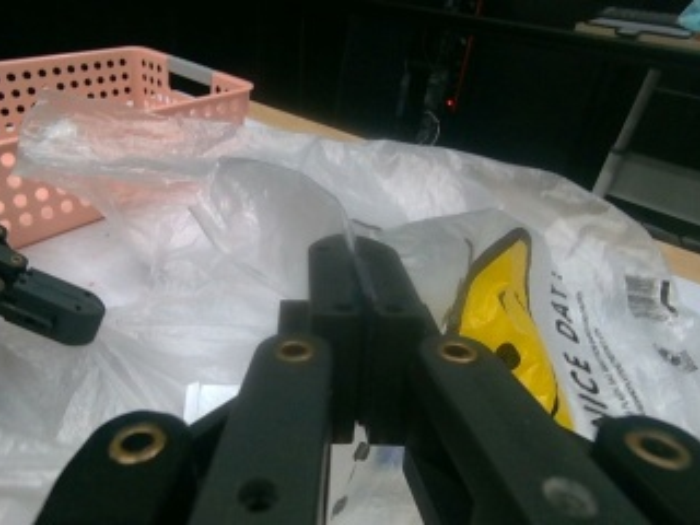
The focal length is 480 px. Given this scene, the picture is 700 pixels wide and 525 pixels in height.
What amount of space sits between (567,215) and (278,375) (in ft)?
1.02

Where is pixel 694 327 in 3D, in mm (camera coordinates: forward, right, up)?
(306, 208, -39)

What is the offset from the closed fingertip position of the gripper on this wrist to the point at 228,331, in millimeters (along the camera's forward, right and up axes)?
(167, -72, -33)

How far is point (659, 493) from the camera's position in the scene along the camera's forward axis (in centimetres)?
5.2

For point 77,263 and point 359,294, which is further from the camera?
point 77,263

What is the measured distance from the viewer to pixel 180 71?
478 millimetres

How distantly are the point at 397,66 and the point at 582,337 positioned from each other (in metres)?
1.44

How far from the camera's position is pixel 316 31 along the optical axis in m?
1.41

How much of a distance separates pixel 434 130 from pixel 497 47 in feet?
1.15

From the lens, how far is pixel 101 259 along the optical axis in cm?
32.5

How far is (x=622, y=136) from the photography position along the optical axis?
1416mm

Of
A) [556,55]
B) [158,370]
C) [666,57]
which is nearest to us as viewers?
[158,370]

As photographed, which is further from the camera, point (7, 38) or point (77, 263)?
point (7, 38)

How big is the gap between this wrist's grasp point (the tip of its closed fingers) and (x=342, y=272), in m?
0.02

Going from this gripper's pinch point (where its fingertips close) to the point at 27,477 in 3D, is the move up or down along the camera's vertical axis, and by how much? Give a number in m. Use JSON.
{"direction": "down", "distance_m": 0.087}

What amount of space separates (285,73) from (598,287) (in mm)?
1276

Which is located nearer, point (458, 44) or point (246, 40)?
point (246, 40)

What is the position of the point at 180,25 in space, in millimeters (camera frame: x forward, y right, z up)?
(1059, -391, 547)

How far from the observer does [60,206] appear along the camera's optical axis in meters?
0.33

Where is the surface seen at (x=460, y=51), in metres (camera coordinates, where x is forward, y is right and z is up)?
(1.792, 0.404, 0.781)

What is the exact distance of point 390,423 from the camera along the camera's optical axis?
83mm

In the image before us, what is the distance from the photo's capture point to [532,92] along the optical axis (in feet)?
5.30

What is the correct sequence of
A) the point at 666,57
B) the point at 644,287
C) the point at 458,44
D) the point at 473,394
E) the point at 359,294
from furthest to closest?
the point at 458,44
the point at 666,57
the point at 644,287
the point at 359,294
the point at 473,394

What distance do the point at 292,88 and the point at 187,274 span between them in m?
1.27

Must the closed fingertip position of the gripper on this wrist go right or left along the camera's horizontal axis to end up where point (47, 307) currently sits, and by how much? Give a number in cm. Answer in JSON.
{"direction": "left", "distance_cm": 13.7}

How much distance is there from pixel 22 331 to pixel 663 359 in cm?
37.2

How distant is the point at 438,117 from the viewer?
1.86m
